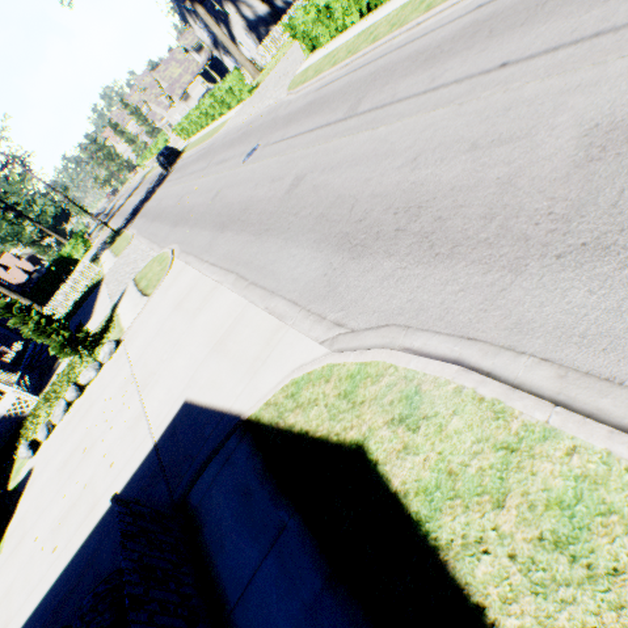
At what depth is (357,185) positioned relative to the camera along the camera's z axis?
8.22 meters

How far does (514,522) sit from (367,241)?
4.69 metres

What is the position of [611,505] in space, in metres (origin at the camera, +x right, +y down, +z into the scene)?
(1.85, 1.19, 2.44)

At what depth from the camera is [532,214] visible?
4.42 m

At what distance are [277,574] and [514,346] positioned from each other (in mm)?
3135

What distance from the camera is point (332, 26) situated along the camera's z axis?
18815 mm

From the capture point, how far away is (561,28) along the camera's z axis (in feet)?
20.1

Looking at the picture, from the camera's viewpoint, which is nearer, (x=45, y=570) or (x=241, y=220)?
(x=45, y=570)

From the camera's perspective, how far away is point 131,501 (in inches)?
216

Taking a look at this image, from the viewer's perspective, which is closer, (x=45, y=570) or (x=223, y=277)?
(x=45, y=570)

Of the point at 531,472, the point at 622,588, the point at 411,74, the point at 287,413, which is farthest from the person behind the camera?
the point at 411,74

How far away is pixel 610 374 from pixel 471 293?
5.61 feet

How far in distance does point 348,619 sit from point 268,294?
229 inches

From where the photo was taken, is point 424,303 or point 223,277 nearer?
point 424,303

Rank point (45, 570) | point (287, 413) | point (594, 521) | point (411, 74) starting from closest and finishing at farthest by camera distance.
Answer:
point (594, 521)
point (287, 413)
point (45, 570)
point (411, 74)

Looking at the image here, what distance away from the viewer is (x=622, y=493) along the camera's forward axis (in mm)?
2432

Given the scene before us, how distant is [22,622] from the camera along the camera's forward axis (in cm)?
782

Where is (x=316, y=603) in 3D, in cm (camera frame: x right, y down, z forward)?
(4, 248, 360)

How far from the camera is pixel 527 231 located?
14.2 ft

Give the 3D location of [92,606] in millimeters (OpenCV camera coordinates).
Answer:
(-2838, 3792, 5724)

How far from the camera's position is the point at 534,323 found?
12.1ft

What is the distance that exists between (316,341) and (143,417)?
17.1 feet

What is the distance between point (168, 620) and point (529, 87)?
7.80 meters
